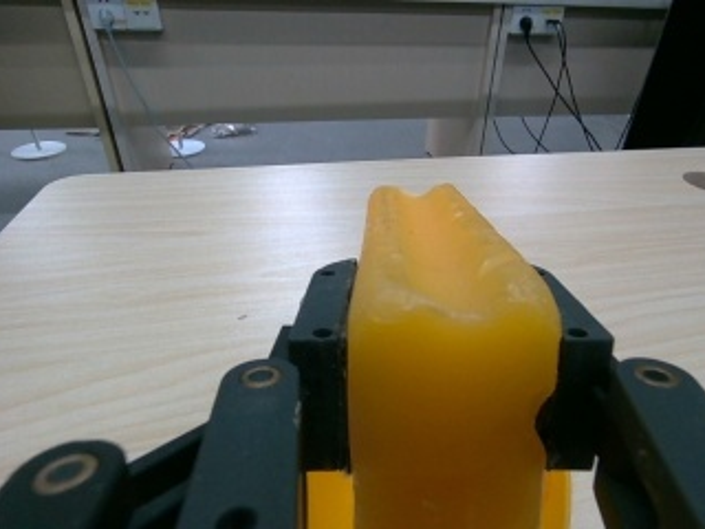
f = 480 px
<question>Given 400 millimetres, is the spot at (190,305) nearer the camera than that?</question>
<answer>Yes</answer>
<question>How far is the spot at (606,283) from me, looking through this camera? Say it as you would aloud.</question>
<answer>Two hundred sixty-nine millimetres</answer>
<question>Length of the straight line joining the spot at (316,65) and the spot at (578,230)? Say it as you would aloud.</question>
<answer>One thousand two hundred fifty-seven millimetres</answer>
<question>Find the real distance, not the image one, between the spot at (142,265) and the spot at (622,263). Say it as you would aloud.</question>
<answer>Two hundred ninety-one millimetres</answer>
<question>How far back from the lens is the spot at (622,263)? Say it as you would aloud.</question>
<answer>Two hundred eighty-seven millimetres</answer>
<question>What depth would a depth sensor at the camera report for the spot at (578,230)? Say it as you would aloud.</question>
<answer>Three hundred twenty-three millimetres</answer>
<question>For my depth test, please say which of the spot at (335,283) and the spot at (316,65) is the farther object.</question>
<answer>The spot at (316,65)</answer>
